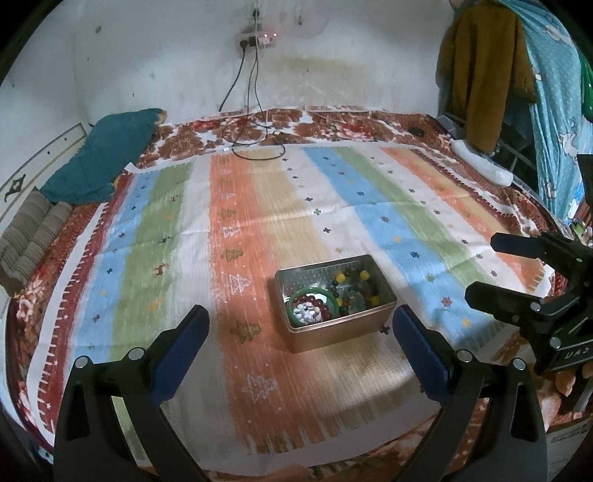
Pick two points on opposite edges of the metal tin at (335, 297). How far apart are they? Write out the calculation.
Real size ≈ 11.1 cm
Opposite edges: (329, 261), (343, 341)
Size in pixels = √((343 − 329)² + (341 − 261)²) = 81 px
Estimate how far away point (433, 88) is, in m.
1.006
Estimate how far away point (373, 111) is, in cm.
105.9
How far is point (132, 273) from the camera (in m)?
0.340
